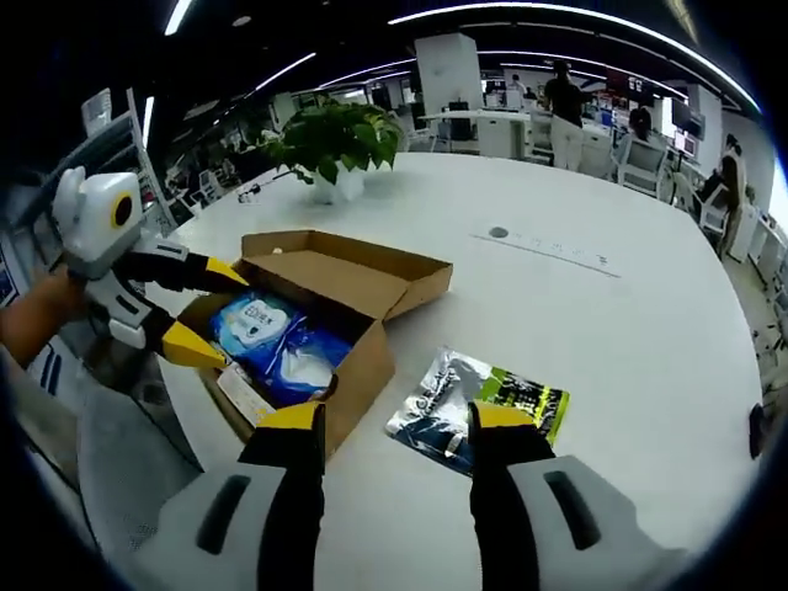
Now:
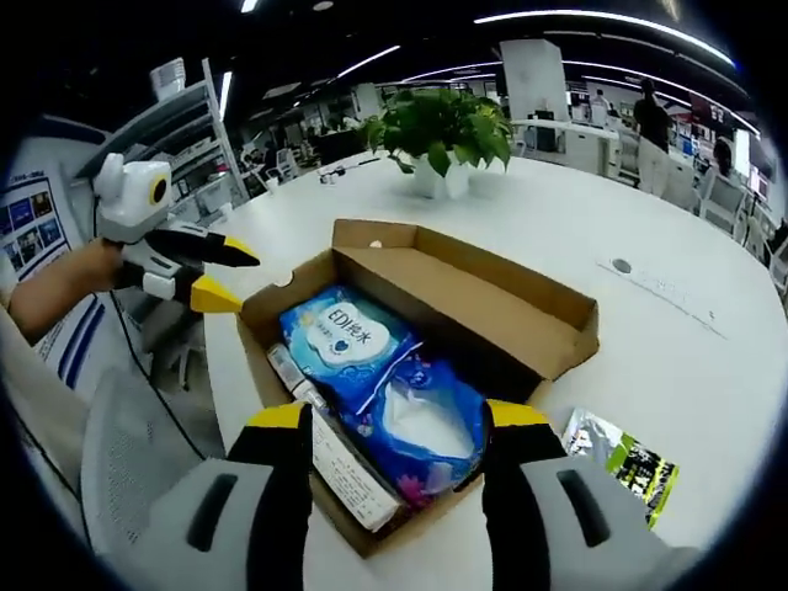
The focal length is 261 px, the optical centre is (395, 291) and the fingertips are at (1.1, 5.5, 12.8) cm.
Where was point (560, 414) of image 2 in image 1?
[423, 355]
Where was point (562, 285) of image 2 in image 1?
[418, 255]
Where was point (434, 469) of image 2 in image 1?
[312, 396]
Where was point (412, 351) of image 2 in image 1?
[299, 323]
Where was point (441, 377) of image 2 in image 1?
[320, 337]
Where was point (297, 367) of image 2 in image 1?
[226, 353]
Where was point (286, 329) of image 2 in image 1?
[215, 328]
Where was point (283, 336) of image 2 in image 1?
[214, 334]
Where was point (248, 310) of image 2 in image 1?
[183, 318]
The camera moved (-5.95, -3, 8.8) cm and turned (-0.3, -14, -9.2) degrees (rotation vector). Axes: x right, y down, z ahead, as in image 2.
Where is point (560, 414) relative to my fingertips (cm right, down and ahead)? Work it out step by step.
Same point in image 1: (423, 355)
Lens distortion: too large to triangulate
Depth by eye ≈ 18.8 cm
Right of the camera ≈ 15.5 cm
Down from the camera ≈ 11.6 cm
Offset = (right, down, depth) - fingertips = (15.5, 11.6, 18.8) - (1.1, 5.5, 12.8) = (14.4, 6.1, 6.0) cm
Would the fingertips close on that exact spot? no
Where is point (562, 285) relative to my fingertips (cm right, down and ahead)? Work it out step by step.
Same point in image 1: (418, 255)
Lens distortion: too large to triangulate
Depth by eye ≈ 25.2 cm
Right of the camera ≈ 18.9 cm
Down from the camera ≈ -0.7 cm
Offset = (right, down, depth) - fingertips = (18.9, -0.7, 25.2) - (1.1, 5.5, 12.8) = (17.8, -6.2, 12.4) cm
Would the fingertips close on that exact spot? no
